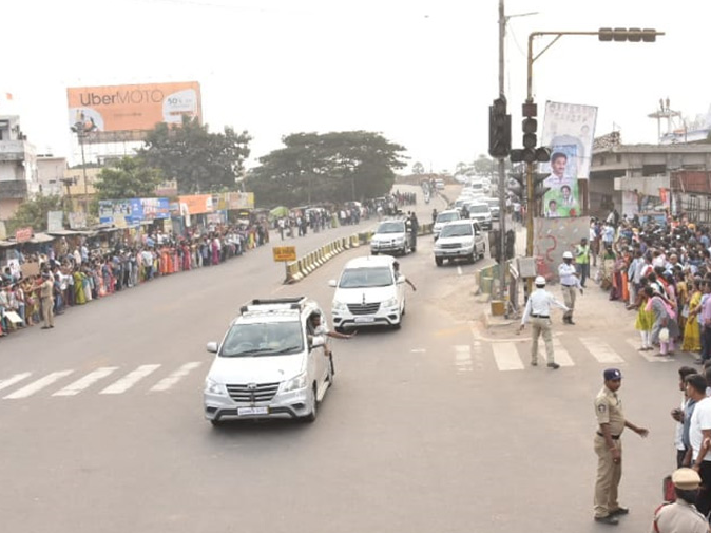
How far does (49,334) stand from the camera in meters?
27.4

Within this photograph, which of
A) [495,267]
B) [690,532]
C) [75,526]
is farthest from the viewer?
[495,267]

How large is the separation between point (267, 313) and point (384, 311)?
7.46 meters

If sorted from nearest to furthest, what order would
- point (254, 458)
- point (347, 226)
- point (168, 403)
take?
point (254, 458) < point (168, 403) < point (347, 226)

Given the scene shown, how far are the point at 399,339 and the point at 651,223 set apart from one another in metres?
20.2

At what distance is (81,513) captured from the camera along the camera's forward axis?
36.3ft

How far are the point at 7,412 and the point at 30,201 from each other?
55.9 meters

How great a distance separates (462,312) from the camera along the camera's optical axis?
26939 mm

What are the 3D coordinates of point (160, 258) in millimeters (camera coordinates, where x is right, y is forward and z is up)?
(-8761, 46102, 348)

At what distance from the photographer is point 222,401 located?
1453 cm

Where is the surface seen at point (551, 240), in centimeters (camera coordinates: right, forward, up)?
(606, 3133, 80)

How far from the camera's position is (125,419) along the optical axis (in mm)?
15912

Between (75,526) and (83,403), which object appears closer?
(75,526)

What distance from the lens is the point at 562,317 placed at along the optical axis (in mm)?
24478

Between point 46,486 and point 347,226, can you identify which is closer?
point 46,486

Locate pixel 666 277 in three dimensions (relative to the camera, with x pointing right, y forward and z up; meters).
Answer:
(6.35, 20.59, -0.22)

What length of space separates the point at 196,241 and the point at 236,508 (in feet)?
132

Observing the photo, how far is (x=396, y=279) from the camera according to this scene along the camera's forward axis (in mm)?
25600

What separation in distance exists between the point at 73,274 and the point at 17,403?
1841 cm

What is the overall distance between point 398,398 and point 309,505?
18.7 ft

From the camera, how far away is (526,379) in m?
17.5

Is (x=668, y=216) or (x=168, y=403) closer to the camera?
(x=168, y=403)

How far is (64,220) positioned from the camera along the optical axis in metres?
54.7
